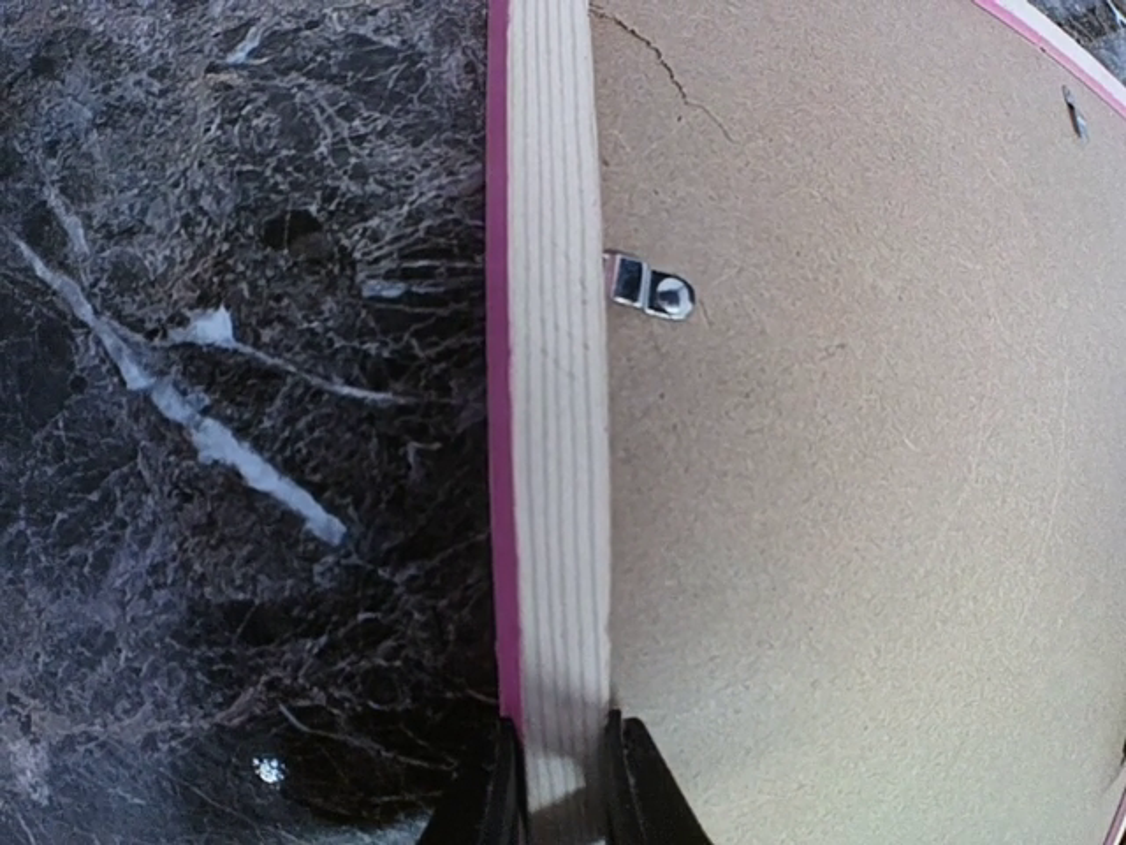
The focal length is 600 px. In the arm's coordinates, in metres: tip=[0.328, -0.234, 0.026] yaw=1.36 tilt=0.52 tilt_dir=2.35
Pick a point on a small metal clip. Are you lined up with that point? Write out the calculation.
Small metal clip: at (662, 294)
Spot straight below the gripper: (549, 725)
Offset right in the picture: about 0.021 m
Offset up in the picture: about 0.076 m
Picture right, in the arm's axes = (cos(yaw), sin(yaw)) = (cos(1.36), sin(1.36)) = (0.209, 0.978)
Picture up, in the arm's axes = (-sin(yaw), cos(yaw)) = (-0.978, 0.209)
Move = offset right * picture right + offset up * picture up = 0.021 * (0.209, 0.978) + 0.076 * (-0.978, 0.209) = (-0.070, 0.036) m
Goal = tip + move = (0.328, -0.234) + (-0.070, 0.036) = (0.258, -0.198) m
Distance to move = sqrt((-0.070)^2 + 0.036^2) = 0.079 m
Lined up (within 0.02 m)? 0.079 >= 0.02, so no
